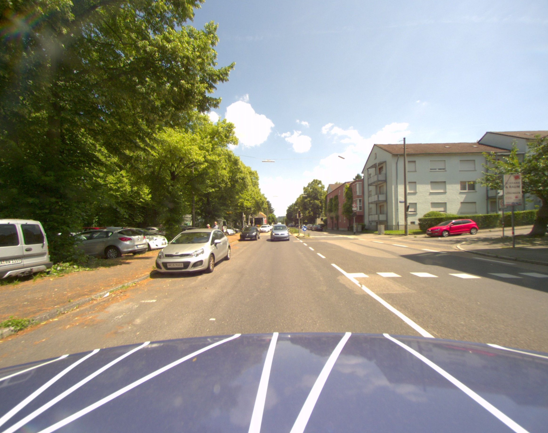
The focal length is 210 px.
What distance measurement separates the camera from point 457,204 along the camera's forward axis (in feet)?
90.9

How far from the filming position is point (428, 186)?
91.4 ft

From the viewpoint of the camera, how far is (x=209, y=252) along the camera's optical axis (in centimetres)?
725

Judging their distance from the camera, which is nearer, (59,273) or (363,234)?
(59,273)

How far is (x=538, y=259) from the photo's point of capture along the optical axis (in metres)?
8.41

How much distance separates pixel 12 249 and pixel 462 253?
17.3 m

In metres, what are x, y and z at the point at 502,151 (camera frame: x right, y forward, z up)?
(29.15, 27.36, 8.29)

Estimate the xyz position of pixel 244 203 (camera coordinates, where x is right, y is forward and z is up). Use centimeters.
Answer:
(-425, 3103, 184)

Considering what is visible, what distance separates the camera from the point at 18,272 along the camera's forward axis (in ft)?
18.1

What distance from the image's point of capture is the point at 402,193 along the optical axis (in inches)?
1095

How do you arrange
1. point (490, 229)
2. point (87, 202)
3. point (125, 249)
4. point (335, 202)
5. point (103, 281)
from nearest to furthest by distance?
1. point (103, 281)
2. point (87, 202)
3. point (125, 249)
4. point (490, 229)
5. point (335, 202)

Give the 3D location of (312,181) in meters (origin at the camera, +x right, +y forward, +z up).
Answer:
(13.48, 74.82, 12.06)

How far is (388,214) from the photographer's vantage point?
28909 millimetres

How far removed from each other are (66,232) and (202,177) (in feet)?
37.3

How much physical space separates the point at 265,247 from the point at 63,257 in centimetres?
1048

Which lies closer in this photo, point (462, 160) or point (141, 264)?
point (141, 264)

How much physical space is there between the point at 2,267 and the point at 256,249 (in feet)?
36.0

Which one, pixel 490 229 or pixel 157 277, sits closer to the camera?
pixel 157 277

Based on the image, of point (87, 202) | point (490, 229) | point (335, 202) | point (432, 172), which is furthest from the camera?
point (335, 202)

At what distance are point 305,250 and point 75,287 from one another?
10235mm

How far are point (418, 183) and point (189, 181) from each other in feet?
90.7

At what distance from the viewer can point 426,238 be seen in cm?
1865

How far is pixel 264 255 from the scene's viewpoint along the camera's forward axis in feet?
37.9
